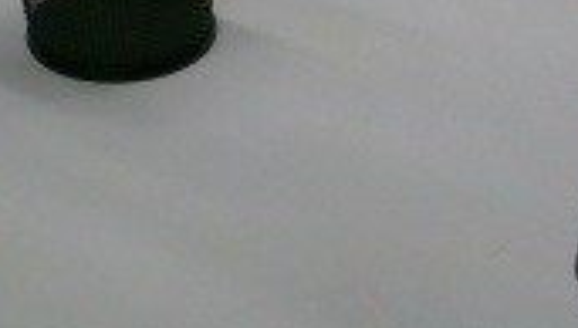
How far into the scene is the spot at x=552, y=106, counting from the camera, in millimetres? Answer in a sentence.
The range from the camera to the spot at x=552, y=106 is 292 millimetres.
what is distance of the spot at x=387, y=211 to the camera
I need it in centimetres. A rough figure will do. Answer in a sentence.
The camera sees the spot at x=387, y=211 at a depth of 24 centimetres.
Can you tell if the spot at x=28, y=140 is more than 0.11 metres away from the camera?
Yes
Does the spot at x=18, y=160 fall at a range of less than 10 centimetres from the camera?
No
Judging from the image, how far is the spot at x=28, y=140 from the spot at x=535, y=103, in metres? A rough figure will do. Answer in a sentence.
The real-world distance between the spot at x=28, y=140 and the spot at x=535, y=103 is approximately 0.19 metres.
